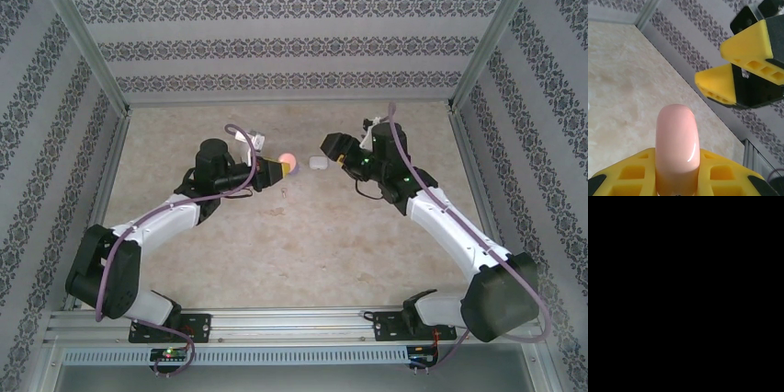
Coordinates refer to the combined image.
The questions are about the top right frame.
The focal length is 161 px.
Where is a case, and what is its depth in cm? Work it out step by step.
Position in the image: (677, 143)
Endpoints: (655, 149), (700, 149)
Span in the image = 700 - 655 = 45 px
True span ~ 1.9 cm
Depth = focal length * true span / span in the image = 161 * 1.9 / 45 = 6.8 cm
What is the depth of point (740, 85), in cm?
21.6
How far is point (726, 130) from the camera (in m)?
0.646
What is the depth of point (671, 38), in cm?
72.5
